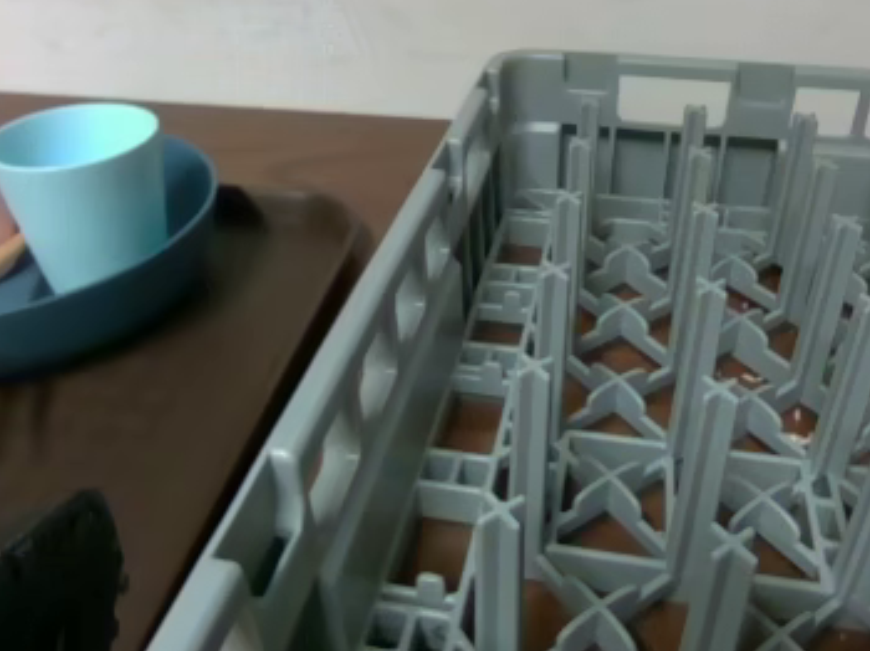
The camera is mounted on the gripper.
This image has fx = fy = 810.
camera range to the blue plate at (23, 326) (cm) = 33.6
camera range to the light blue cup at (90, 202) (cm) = 35.4
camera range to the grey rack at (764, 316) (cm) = 39.4
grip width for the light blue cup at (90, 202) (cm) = 6.9
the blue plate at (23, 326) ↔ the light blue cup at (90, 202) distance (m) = 0.060
